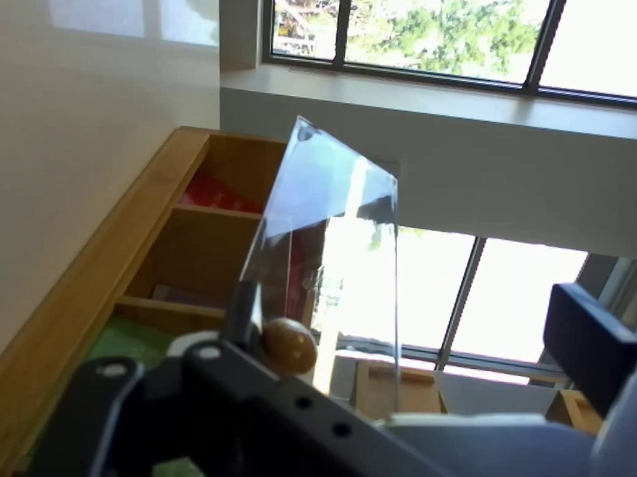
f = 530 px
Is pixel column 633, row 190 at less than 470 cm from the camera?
yes

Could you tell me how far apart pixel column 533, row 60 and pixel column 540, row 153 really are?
approx. 46 cm

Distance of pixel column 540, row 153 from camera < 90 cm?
no

